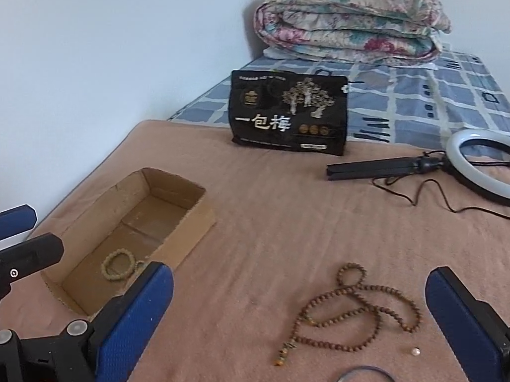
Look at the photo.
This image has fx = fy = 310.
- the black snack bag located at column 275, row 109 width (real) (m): 0.15
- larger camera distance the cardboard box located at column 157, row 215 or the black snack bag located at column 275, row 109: black snack bag
